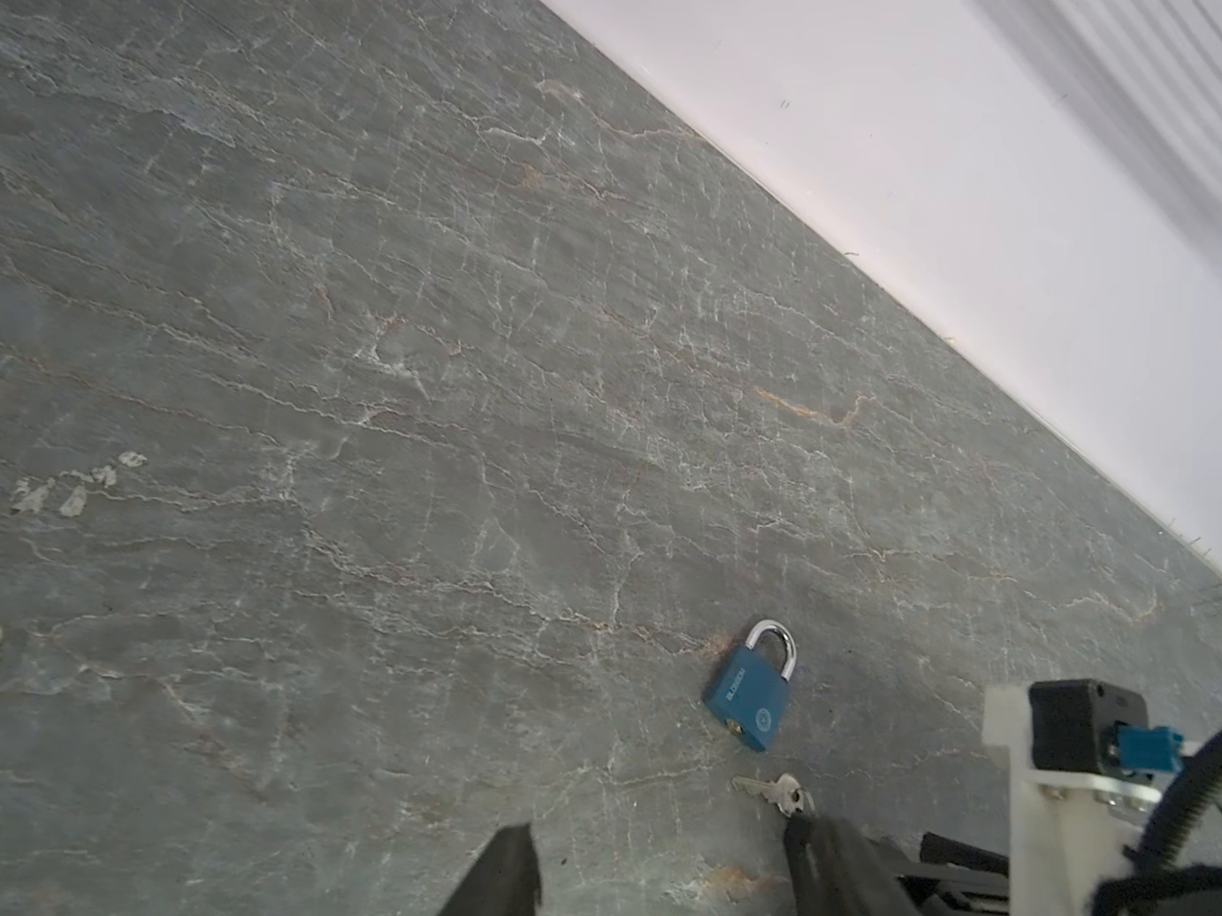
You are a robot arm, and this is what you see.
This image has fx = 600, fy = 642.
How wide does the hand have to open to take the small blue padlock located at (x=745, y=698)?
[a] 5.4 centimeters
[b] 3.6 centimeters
b

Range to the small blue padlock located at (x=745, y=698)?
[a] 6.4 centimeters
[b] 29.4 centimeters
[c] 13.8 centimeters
b

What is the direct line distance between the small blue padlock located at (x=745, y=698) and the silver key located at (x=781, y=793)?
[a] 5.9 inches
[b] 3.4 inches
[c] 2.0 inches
c

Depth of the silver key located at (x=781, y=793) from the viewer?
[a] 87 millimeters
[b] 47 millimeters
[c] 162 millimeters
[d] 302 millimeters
d

